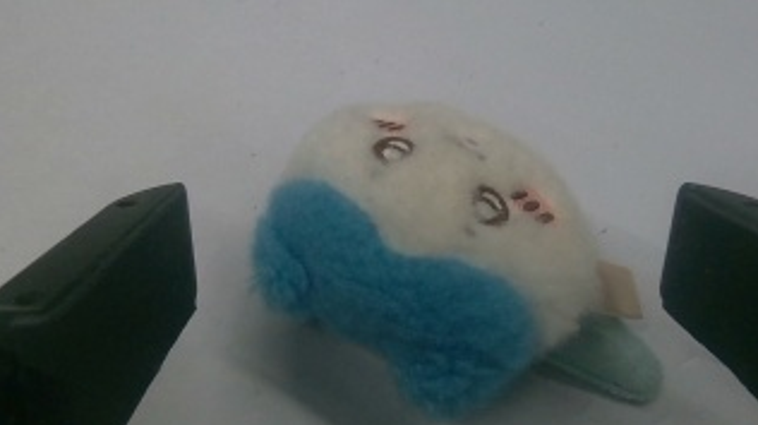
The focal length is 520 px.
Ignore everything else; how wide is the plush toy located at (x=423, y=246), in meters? roughly 0.051 m
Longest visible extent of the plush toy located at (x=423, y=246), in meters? roughly 0.088 m
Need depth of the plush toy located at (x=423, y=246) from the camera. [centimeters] roughly 8.6 cm
